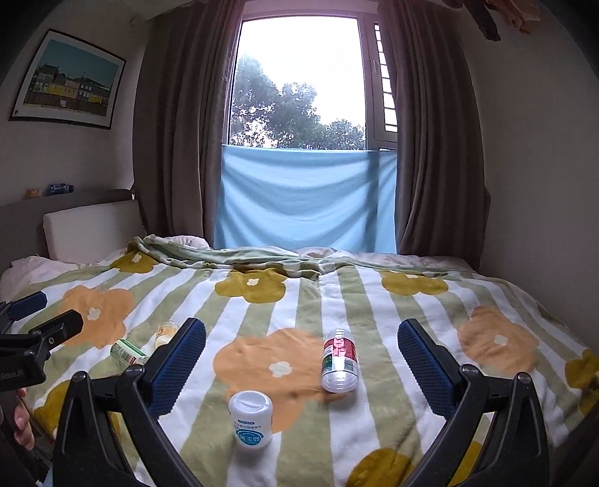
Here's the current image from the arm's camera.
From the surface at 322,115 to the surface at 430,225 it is 89.9 cm.
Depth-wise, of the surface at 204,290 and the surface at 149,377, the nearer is the surface at 149,377.
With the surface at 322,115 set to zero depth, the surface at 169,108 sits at -26.7 cm.
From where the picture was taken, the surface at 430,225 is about 113.0 cm away.
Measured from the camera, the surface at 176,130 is 97.2 cm away.
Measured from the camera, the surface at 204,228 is 119.2 cm away.
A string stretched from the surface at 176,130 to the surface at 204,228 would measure 58.1 cm.
